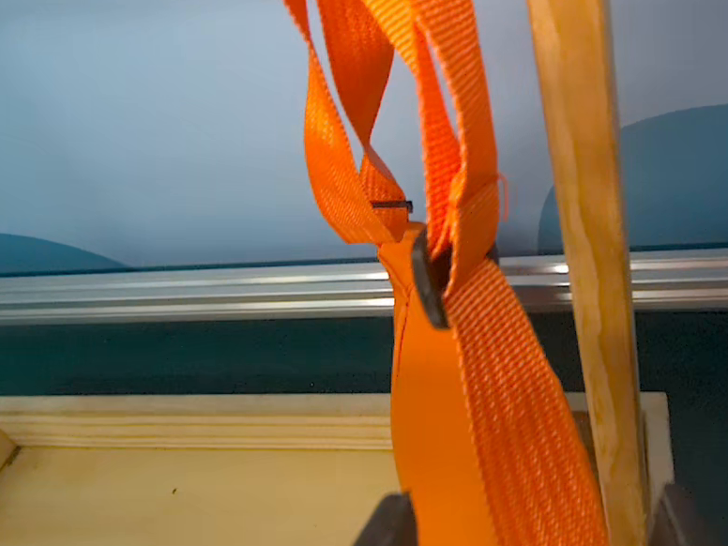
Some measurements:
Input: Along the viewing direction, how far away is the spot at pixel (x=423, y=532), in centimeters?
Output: 13.2 cm
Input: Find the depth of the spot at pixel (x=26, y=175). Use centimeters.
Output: 66.1 cm
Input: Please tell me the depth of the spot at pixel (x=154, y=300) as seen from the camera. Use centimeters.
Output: 66.0 cm
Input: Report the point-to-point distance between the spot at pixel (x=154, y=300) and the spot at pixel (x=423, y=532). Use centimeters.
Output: 56.4 cm
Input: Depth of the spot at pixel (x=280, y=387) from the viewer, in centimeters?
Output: 60.6 cm
